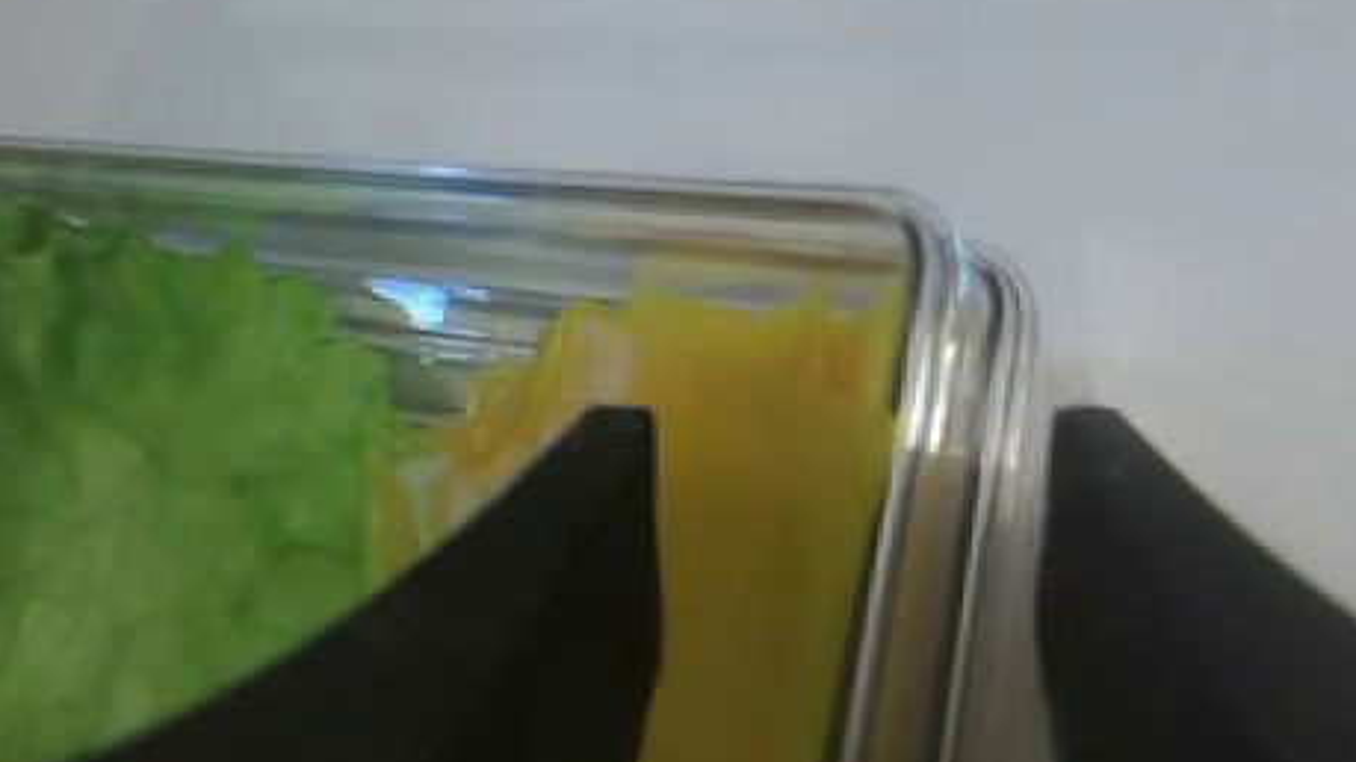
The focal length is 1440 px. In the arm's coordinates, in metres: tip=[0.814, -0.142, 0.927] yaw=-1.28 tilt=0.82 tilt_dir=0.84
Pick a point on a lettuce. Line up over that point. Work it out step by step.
Lettuce: pixel (146, 432)
Spot straight below the gripper: (1151, 569)
Error right in the picture ≈ -0.150 m
Error up in the picture ≈ 0.022 m
Picture right, in the arm's axes = (cos(yaw), sin(yaw)) = (cos(-1.28), sin(-1.28)) = (0.287, -0.958)
Picture up, in the arm's axes = (-sin(yaw), cos(yaw)) = (0.958, 0.287)
Move = error right × picture right + error up × picture up = -0.150 × (0.287, -0.958) + 0.022 × (0.958, 0.287) = (-0.022, 0.150) m
Goal = tip + move = (0.814, -0.142) + (-0.022, 0.150) = (0.792, 0.008) m
Length of the move = √((-0.022)² + 0.150²) = 0.152 m
Already lined up (within 0.02 m)? 0.152 ≥ 0.02, so no
